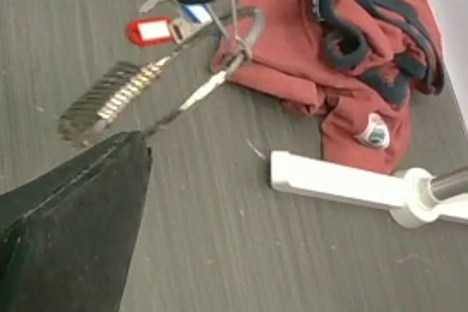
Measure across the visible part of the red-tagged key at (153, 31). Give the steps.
Actual span ≈ 3.7 cm
Opposite edges: (127, 31), (170, 31)
Span in the image = 170 − 127 = 43 px
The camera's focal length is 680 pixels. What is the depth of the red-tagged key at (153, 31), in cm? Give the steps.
Distance from the camera = focal length × actual span / span in the image = 680 × 3.7 / 43 = 58.5 cm
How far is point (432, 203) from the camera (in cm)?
66.8
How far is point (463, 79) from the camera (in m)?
0.87
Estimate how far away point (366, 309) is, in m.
0.60
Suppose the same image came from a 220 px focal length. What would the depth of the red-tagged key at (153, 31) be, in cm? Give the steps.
Distance from the camera = focal length × actual span / span in the image = 220 × 3.7 / 43 = 18.9 cm
